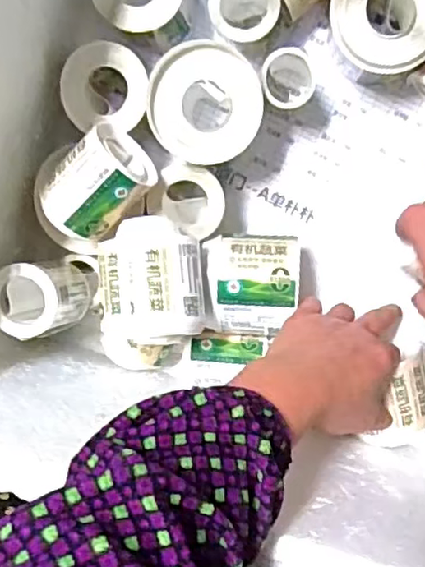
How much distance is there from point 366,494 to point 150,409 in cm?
16.8

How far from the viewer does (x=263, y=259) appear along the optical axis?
0.44 metres

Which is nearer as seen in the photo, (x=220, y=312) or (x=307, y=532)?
(x=307, y=532)

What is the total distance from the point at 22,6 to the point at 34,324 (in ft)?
0.63

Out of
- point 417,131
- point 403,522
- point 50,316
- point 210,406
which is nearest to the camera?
point 210,406

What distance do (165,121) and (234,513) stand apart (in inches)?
10.79

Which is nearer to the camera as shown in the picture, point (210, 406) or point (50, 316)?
point (210, 406)

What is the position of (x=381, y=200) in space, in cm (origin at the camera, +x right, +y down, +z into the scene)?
(13.1, -6.4, 49.2)

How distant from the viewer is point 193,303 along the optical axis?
16.38 inches

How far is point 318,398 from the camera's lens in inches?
13.68

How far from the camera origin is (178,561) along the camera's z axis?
24.5 cm

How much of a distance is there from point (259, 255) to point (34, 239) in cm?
18.5

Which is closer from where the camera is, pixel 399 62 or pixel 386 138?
pixel 399 62

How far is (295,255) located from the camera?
440 millimetres

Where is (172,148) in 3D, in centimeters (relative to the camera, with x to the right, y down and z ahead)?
(-2.7, -9.2, 44.4)

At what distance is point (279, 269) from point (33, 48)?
0.705ft

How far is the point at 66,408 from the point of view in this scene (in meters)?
0.40

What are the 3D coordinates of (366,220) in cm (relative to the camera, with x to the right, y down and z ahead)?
(12.0, -4.9, 49.5)

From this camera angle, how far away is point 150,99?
0.44 metres

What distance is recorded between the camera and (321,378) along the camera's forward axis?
354 mm

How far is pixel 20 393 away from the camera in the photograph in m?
0.40

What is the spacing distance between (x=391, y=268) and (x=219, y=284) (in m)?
0.15

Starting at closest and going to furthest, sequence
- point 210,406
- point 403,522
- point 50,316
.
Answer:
1. point 210,406
2. point 403,522
3. point 50,316
